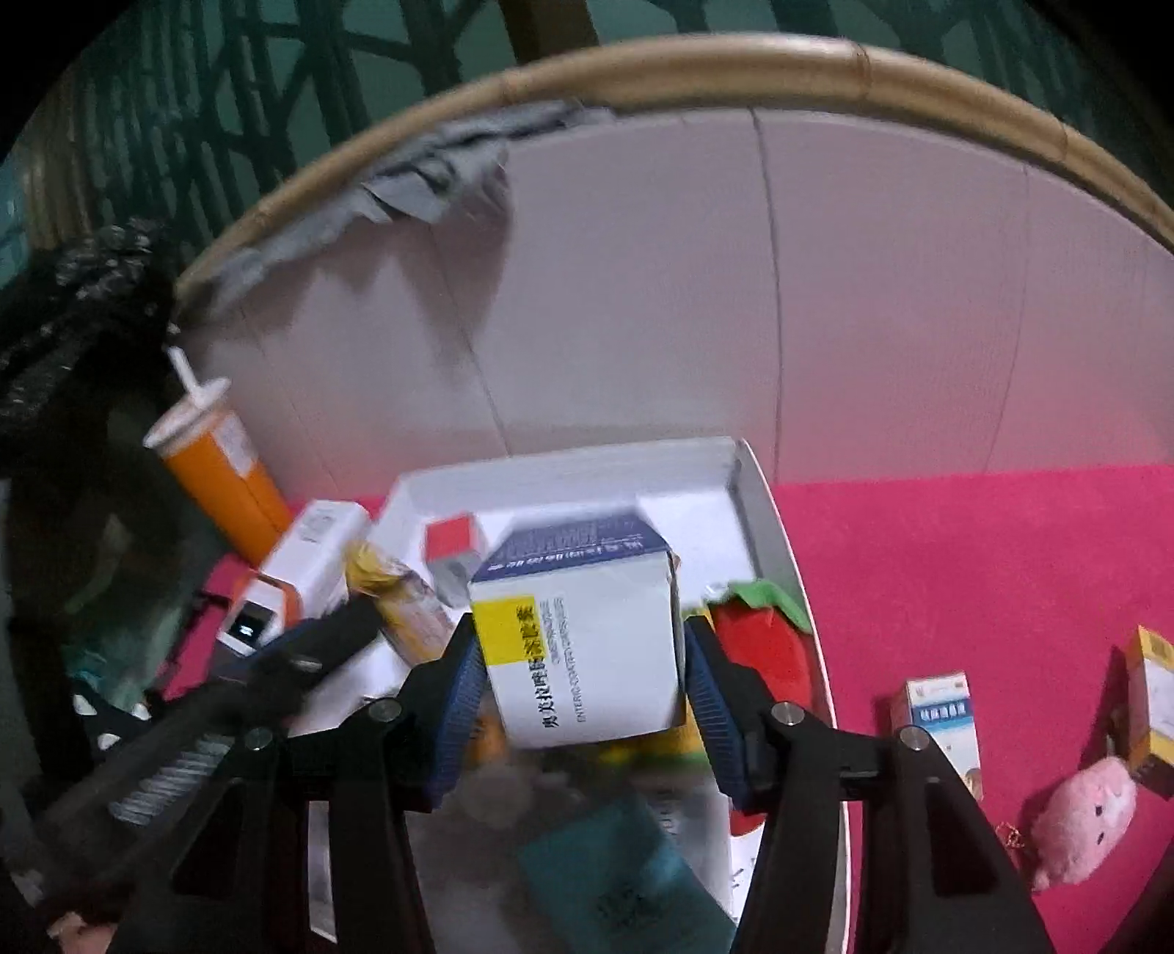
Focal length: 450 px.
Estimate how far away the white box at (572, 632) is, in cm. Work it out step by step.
True size ≈ 4.6 cm
Endpoints: (482, 648), (679, 614)
Apparent size = √((679 − 482)² + (648 − 614)²) = 200 px
Depth = focal length × true size ÷ apparent size = 450 × 4.6 ÷ 200 = 10.3 cm
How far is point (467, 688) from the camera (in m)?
0.09
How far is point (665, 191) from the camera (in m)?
0.19
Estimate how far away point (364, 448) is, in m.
0.35
